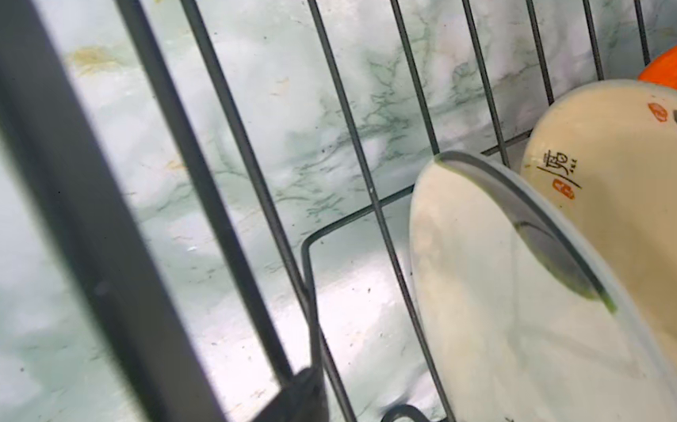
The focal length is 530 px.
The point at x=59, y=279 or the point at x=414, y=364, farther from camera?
That would be the point at x=414, y=364.

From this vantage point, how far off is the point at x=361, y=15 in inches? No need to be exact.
Looks like 8 inches.

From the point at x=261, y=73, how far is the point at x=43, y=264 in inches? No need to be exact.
Around 3 inches, point to point.

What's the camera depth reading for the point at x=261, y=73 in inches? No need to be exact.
8 inches, roughly.

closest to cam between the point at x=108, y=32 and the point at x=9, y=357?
The nearer one is the point at x=108, y=32.

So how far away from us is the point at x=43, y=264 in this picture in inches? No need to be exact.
It's about 8 inches away.

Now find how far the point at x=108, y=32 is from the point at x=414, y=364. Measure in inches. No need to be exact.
Just about 7 inches.

